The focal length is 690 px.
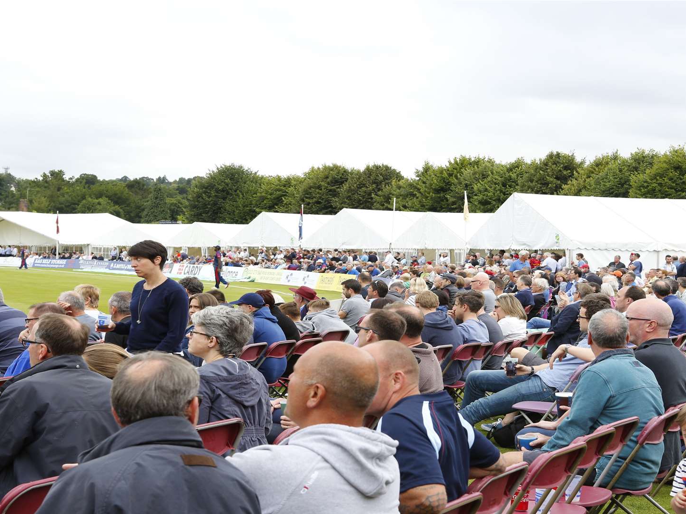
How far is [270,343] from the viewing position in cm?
762

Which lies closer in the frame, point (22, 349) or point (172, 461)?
point (172, 461)

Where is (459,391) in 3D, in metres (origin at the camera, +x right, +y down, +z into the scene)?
(1.59, 1.84, 9.38)

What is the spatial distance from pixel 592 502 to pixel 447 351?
3.49 m

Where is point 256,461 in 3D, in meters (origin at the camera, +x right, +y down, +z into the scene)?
(-0.26, 0.63, 2.15)

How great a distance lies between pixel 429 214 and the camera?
38.9 meters

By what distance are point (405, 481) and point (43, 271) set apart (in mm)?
44867

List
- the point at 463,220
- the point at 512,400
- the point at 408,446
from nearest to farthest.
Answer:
the point at 408,446, the point at 512,400, the point at 463,220

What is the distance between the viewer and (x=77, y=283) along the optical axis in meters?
32.0

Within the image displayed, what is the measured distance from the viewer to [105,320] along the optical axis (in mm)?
9492

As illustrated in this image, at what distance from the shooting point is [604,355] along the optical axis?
4.45m

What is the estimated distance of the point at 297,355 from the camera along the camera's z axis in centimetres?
844

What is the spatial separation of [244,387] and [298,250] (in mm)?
42623

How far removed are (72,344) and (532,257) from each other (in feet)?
78.6

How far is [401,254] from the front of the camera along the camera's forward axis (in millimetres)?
41389

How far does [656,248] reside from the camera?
2720 centimetres

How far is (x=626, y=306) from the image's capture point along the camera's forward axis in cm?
900

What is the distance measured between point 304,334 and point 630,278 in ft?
24.0

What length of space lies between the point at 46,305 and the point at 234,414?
3049 millimetres

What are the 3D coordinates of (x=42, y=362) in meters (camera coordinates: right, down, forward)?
(-1.57, 0.55, 3.74)

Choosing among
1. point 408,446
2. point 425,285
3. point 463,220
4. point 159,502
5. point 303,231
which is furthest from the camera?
point 303,231

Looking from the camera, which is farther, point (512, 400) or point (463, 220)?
point (463, 220)

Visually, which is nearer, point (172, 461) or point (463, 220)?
point (172, 461)
